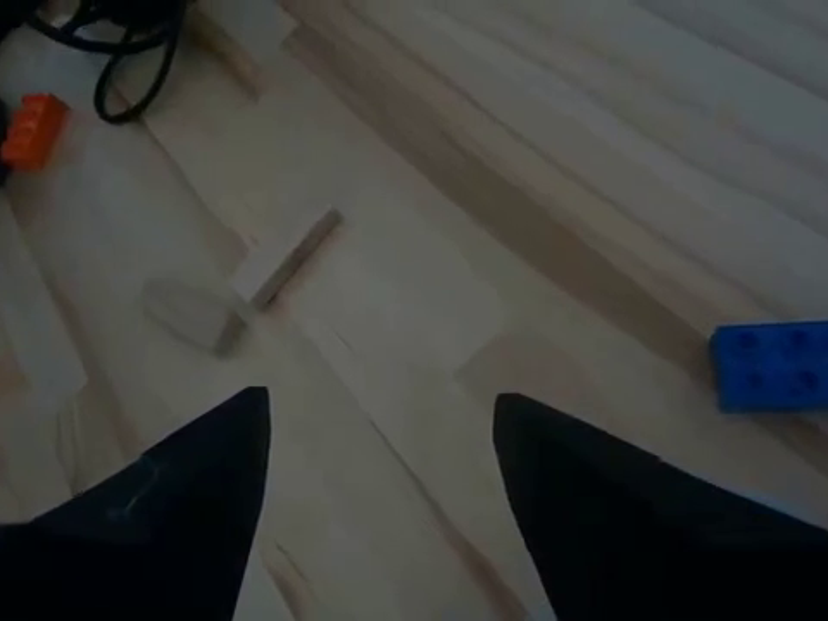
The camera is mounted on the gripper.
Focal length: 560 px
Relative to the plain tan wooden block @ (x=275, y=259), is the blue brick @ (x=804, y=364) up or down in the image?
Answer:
down
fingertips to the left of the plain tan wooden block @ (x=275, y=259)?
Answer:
no
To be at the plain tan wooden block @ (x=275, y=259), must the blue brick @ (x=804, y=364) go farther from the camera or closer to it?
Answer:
farther
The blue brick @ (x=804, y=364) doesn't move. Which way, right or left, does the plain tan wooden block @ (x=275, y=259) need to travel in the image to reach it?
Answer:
right
